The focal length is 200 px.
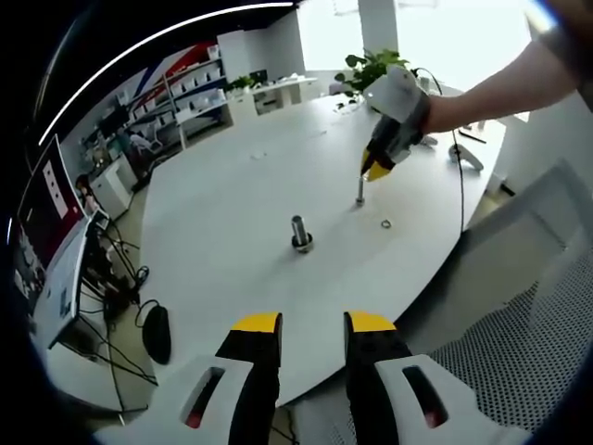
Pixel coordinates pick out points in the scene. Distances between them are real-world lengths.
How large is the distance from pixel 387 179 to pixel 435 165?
186 millimetres

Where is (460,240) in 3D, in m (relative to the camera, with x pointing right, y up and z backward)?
(0.287, -0.027, -0.296)

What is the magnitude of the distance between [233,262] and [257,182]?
0.25m

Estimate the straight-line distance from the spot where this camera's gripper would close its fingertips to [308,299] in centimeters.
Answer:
15.7

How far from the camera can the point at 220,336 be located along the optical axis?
24.0 cm

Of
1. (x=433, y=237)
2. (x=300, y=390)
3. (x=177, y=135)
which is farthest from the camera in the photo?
(x=177, y=135)

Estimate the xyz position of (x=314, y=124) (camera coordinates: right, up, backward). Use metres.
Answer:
(0.018, 0.430, -0.755)

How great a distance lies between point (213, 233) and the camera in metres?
0.39

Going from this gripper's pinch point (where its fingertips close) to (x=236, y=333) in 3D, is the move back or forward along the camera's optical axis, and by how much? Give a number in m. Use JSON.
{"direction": "back", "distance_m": 0.045}

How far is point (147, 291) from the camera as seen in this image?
301 millimetres

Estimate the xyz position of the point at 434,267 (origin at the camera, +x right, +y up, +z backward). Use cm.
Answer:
(20.2, -6.7, -27.1)

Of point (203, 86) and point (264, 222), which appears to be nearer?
point (264, 222)

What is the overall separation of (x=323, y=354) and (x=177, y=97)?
546.5cm

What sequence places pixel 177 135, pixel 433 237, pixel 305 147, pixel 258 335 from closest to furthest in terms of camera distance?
1. pixel 258 335
2. pixel 433 237
3. pixel 305 147
4. pixel 177 135

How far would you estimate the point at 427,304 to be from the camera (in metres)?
0.24

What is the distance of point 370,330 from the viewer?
0.09m

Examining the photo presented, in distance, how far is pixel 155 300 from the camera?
11.24 inches

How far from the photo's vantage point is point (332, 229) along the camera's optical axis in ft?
1.17

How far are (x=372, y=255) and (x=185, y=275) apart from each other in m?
0.35

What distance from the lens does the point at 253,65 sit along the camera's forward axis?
139.36 inches

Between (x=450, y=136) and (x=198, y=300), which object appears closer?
(x=198, y=300)

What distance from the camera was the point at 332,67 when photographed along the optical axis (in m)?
2.71

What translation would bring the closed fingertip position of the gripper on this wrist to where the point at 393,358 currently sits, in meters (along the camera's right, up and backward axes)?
(0.037, -0.004, 0.062)

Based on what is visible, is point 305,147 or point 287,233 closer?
point 287,233

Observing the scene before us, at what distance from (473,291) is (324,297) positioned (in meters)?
0.25

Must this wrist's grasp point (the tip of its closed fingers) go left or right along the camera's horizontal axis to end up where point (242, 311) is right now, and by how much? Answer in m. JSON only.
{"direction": "left", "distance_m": 0.102}

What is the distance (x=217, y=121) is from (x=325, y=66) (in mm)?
2978
